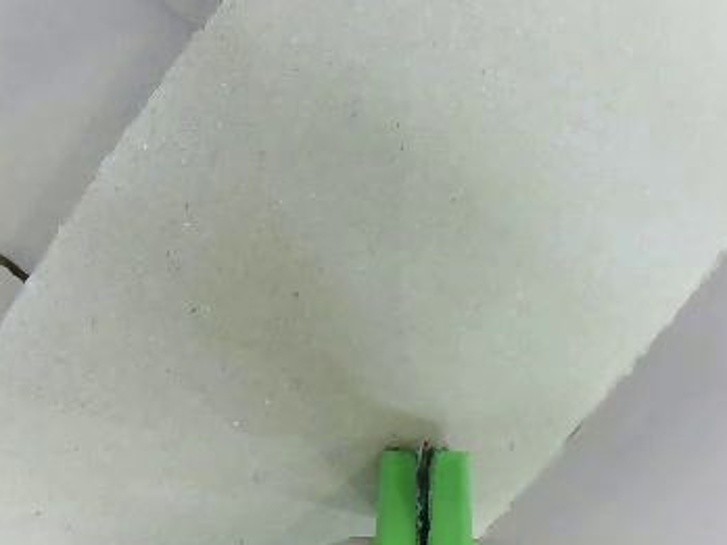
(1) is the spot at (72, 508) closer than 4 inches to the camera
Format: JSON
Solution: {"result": false}
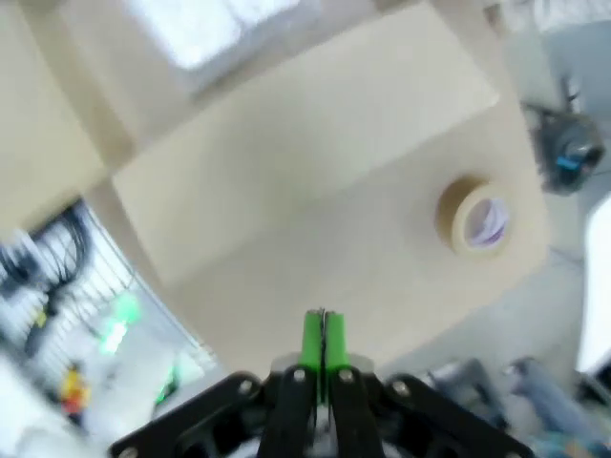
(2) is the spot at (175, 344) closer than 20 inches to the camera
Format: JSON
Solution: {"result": false}
